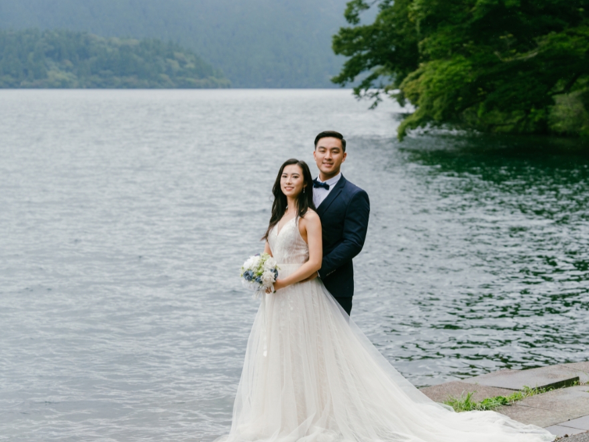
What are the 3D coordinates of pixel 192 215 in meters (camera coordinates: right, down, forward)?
(-3.36, -0.17, 26.83)

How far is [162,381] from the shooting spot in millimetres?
10910

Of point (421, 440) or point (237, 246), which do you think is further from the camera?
point (237, 246)

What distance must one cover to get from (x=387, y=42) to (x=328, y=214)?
49.9 m

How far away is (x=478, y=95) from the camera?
4527cm

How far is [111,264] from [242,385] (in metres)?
13.1

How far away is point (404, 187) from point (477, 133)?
93.3ft

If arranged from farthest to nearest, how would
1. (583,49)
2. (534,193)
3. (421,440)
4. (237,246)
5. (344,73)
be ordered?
1. (344,73)
2. (583,49)
3. (534,193)
4. (237,246)
5. (421,440)

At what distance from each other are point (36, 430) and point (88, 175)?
30.6 meters

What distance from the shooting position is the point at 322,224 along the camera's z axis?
20.6 feet

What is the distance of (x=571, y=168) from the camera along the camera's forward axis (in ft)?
116

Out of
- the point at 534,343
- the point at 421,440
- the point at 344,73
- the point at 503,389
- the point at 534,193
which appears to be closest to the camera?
the point at 421,440

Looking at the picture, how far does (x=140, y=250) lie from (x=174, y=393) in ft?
35.4

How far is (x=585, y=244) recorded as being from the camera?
19.5m

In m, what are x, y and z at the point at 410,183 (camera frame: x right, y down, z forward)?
(4.69, -1.50, 32.37)

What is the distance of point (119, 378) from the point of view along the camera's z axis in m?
11.1

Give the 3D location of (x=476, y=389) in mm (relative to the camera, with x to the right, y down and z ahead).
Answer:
(1793, 1665, 7869)

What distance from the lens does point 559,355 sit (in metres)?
11.3

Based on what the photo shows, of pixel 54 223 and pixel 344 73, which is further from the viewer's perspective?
pixel 344 73

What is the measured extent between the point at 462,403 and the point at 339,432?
62.4 inches

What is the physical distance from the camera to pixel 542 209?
25.2 m

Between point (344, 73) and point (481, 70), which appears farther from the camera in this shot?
point (344, 73)

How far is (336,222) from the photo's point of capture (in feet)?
20.5
